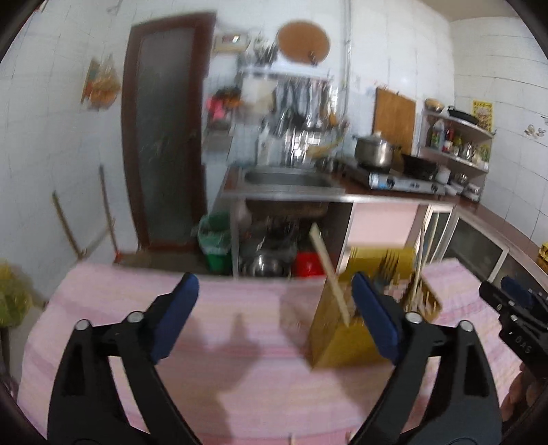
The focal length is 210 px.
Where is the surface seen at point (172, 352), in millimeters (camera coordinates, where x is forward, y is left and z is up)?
(232, 145, -192)

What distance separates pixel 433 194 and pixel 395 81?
0.94 metres

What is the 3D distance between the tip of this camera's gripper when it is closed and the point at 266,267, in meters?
1.17

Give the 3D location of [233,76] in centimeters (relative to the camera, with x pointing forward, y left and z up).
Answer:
(110.0, 25.5, 89.1)

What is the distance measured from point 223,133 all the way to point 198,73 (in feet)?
1.61

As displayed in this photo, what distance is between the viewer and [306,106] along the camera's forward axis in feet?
3.90

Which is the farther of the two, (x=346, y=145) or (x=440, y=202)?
(x=346, y=145)

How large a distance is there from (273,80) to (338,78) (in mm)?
479

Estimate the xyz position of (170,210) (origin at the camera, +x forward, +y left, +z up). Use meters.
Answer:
(1.473, 0.783, 0.061)

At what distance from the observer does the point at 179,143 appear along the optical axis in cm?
126.9

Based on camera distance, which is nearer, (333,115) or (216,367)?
(216,367)

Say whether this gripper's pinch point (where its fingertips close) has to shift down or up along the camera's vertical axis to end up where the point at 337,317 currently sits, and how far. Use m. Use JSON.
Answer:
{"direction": "down", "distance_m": 0.065}

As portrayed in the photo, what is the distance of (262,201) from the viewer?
984mm

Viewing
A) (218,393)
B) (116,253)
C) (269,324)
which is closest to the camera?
(218,393)

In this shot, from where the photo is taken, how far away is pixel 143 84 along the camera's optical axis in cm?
103.1

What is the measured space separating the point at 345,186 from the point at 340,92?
718mm

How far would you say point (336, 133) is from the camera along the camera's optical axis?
1335 millimetres

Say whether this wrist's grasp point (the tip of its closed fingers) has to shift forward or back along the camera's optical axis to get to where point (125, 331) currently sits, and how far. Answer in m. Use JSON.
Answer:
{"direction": "back", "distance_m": 0.073}

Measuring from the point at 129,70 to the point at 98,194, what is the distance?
0.95 metres

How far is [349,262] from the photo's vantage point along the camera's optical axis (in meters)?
0.23

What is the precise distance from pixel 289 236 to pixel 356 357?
3.837ft

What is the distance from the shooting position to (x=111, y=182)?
127.2cm

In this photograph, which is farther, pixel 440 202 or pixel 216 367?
pixel 440 202

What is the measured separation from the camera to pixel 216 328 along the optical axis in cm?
28.6

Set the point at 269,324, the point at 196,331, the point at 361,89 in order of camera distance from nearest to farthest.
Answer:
the point at 196,331, the point at 269,324, the point at 361,89

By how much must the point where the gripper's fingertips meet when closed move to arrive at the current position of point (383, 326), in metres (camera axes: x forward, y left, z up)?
(-0.057, -0.047, -0.012)

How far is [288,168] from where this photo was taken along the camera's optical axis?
132.7 cm
